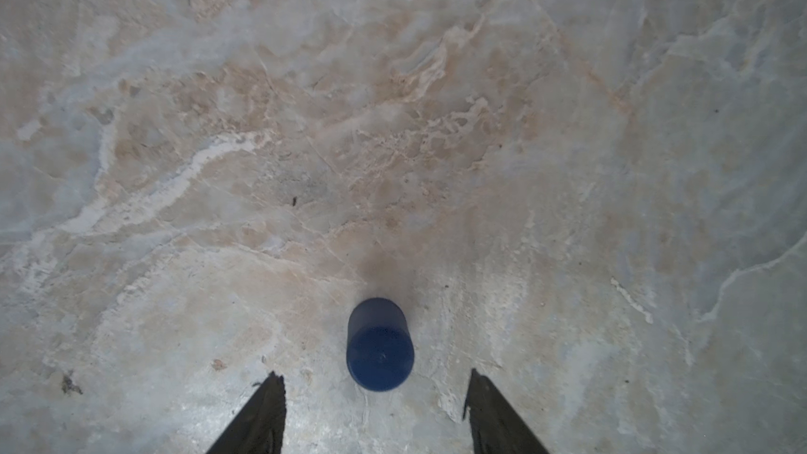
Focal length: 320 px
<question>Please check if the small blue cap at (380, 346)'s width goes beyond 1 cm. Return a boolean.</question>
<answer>true</answer>
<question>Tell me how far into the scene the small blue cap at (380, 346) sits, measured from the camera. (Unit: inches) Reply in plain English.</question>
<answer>Measured from the camera, the small blue cap at (380, 346) is 4.5 in away.</answer>
